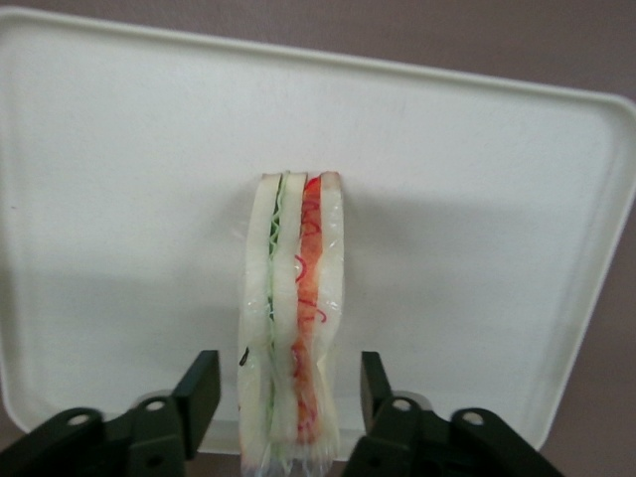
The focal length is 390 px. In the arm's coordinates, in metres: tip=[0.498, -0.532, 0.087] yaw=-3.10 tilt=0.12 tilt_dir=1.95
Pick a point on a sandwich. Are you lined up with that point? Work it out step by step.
Sandwich: at (295, 316)
Spot straight below the gripper: (293, 346)
Gap right in the picture ~ 0.002 m
Gap up in the picture ~ 0.014 m
Picture right, in the arm's axes = (cos(yaw), sin(yaw)) = (cos(-3.10), sin(-3.10)) = (-0.999, -0.042)
Picture up, in the arm's axes = (-sin(yaw), cos(yaw)) = (0.042, -0.999)
Move = gap right * picture right + gap up * picture up = 0.002 * (-0.999, -0.042) + 0.014 * (0.042, -0.999) = (-0.001, -0.014) m
Target = tip + move = (0.498, -0.532) + (-0.001, -0.014) = (0.497, -0.546) m
Distance to move = sqrt((-0.001)**2 + (-0.014)**2) = 0.014 m
Lined up (within 0.02 m)? 0.014 < 0.02, so yes
